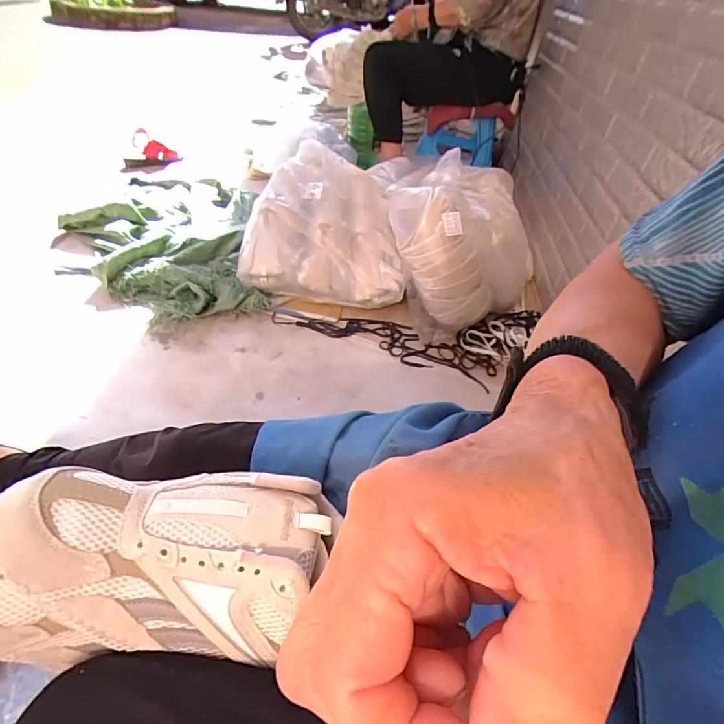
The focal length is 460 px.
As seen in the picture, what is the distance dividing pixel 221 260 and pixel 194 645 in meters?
1.083

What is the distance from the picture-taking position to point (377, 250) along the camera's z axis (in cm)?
116.2

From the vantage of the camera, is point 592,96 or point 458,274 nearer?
point 458,274

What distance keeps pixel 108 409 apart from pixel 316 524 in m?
0.700

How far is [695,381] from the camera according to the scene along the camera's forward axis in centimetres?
20.4

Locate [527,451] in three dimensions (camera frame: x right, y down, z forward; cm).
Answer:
(4.4, 2.4, 12.3)

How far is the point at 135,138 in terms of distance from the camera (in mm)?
1980

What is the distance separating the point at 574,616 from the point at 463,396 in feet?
3.003

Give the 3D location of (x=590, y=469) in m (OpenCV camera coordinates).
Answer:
(0.058, 0.027, 0.117)

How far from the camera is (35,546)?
0.258 metres

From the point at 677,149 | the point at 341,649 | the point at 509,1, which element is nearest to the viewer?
the point at 341,649

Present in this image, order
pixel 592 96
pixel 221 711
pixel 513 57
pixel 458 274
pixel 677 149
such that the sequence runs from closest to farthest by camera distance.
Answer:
pixel 221 711 → pixel 677 149 → pixel 458 274 → pixel 592 96 → pixel 513 57

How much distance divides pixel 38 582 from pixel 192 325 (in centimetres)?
86.3

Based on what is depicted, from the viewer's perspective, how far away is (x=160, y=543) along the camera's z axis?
0.273 m

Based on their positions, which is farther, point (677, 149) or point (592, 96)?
point (592, 96)

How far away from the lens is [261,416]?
882 millimetres

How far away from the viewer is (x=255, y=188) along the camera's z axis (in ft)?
6.624

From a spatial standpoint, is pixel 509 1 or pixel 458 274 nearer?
pixel 458 274

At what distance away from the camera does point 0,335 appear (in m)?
1.107

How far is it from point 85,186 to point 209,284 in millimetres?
1109

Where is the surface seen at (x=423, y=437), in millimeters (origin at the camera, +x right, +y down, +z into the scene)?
(47, 57, 353)

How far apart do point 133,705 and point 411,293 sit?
0.940 meters

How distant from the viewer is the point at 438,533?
108 mm
